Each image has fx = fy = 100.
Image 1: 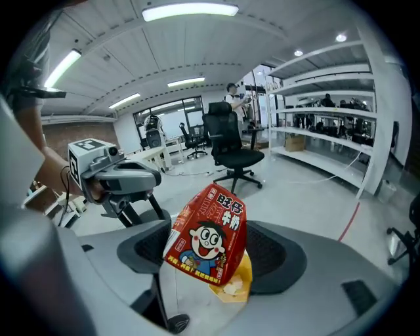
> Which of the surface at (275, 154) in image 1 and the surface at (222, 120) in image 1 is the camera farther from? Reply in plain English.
The surface at (275, 154) in image 1, I'd say.
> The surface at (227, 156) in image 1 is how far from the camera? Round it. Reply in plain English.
Close to 1.2 m.
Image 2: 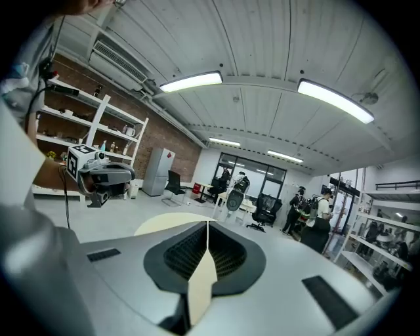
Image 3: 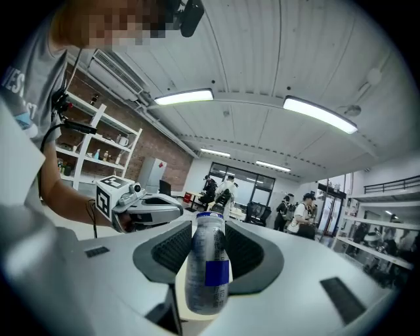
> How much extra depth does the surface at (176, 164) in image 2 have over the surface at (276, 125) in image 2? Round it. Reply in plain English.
About 2.2 m.
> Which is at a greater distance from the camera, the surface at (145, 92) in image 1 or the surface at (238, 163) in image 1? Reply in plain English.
The surface at (145, 92) in image 1, it's more distant.
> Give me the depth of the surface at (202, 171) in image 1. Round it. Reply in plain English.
2.1 m.
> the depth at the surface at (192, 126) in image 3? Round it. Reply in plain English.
Somewhere near 3.2 m.
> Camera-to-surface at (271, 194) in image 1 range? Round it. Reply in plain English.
It's about 1.1 m away.
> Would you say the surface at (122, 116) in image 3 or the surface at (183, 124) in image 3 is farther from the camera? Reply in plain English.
It would be the surface at (183, 124) in image 3.
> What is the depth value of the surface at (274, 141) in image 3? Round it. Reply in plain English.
Depth: 2.4 m.
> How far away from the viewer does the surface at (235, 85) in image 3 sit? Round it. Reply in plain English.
Estimated at 1.3 m.
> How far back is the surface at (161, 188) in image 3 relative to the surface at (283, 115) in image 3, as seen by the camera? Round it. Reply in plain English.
1.3 m more distance.
